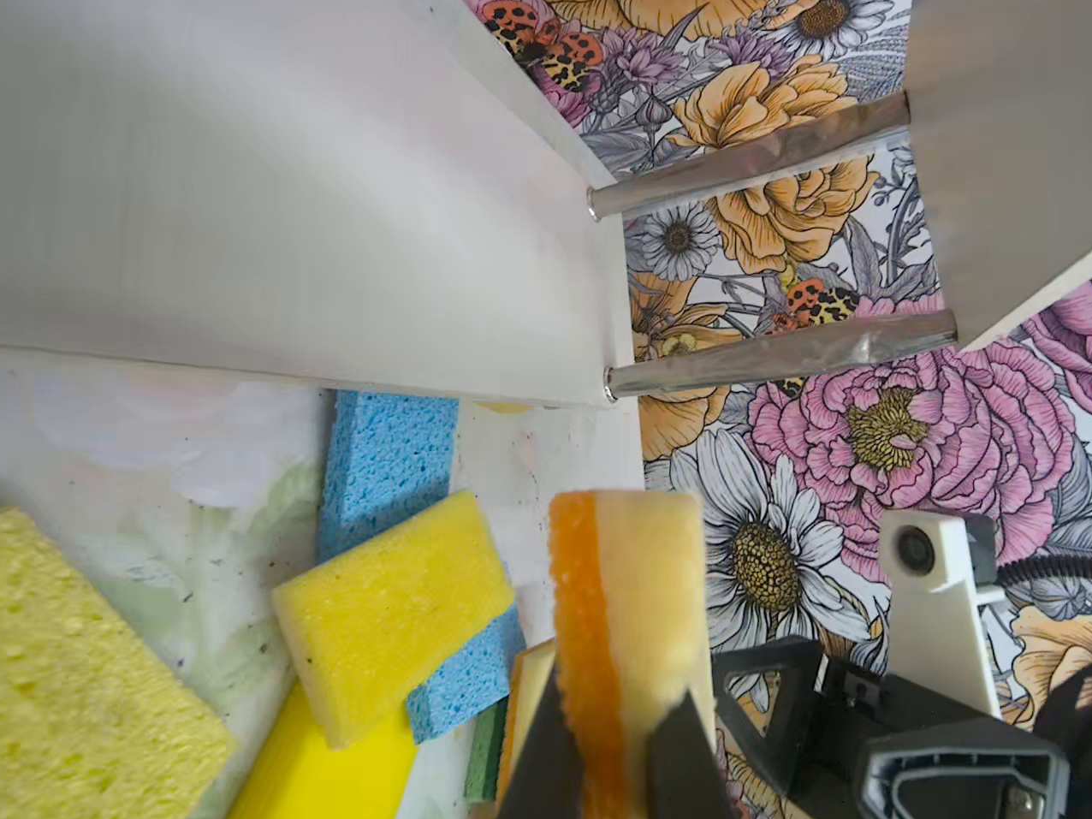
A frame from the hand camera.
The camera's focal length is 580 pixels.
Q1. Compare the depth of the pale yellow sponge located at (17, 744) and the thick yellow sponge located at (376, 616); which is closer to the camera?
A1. The pale yellow sponge

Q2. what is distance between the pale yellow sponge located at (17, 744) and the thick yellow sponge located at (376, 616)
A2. 0.117 m

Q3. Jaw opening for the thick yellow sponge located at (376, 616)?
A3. 0.067 m

